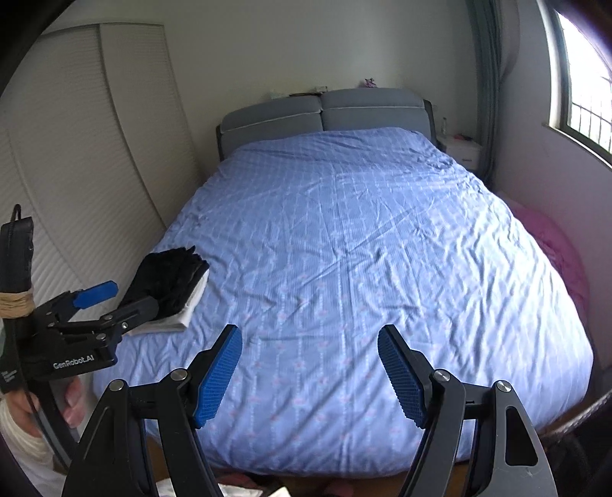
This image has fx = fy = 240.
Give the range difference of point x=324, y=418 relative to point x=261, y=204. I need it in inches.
-24.2
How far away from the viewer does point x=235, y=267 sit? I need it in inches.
29.3
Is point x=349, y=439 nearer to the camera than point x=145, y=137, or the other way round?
point x=349, y=439
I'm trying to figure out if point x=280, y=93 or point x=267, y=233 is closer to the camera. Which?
point x=267, y=233
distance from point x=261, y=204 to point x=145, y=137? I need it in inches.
54.4
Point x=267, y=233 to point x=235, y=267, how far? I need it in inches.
7.3
